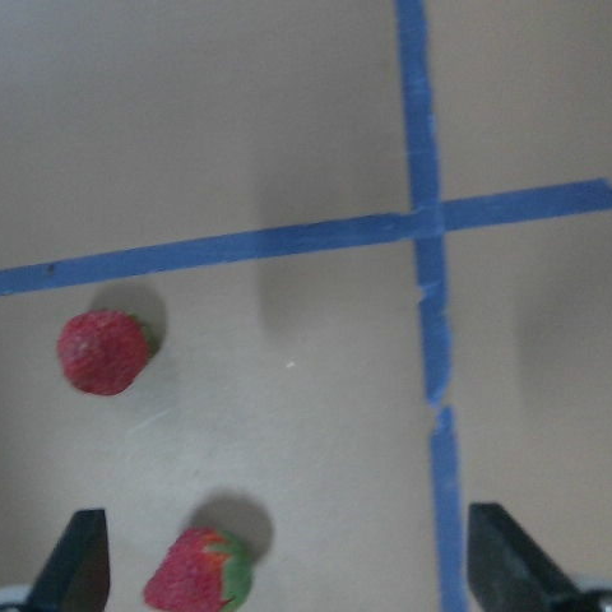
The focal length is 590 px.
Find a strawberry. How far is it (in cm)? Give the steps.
Pixel: (204, 573)
Edges: (158, 569), (250, 569)
Size in pixels = 250 − 158 = 92 px
Real size ≈ 3.3 cm
Distance = focal length × real size / size in pixels = 590 × 3.3 / 92 = 21.2 cm
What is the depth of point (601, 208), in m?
0.182
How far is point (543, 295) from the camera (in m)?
0.189
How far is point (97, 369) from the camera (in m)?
0.197
